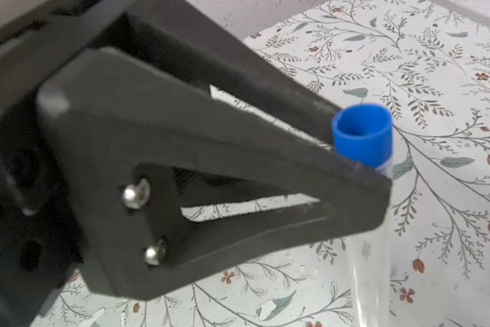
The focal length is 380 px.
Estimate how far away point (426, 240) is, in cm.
31.6
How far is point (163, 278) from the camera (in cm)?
11.0
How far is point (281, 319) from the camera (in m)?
0.294
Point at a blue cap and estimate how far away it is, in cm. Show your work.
Pixel: (359, 123)
Opposite edges: (333, 135), (392, 135)
Size in pixels = 392 - 333 = 59 px
Physical size ≈ 1.5 cm
Distance = focal length * physical size / size in pixels = 380 * 1.5 / 59 = 9.7 cm
